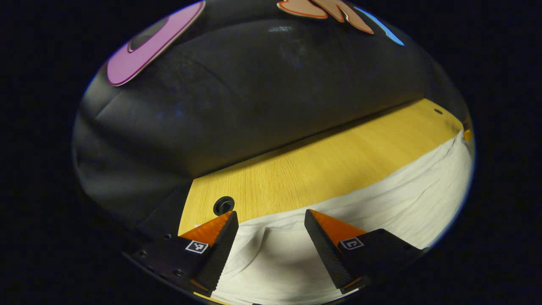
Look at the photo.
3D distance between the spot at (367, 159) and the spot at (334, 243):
161 millimetres
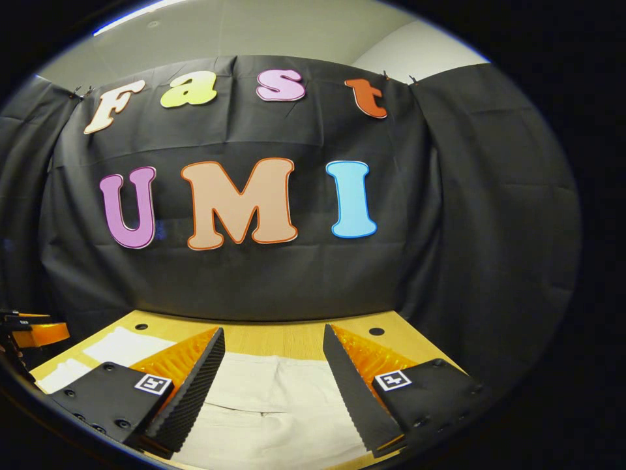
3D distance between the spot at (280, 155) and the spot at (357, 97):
411 millimetres
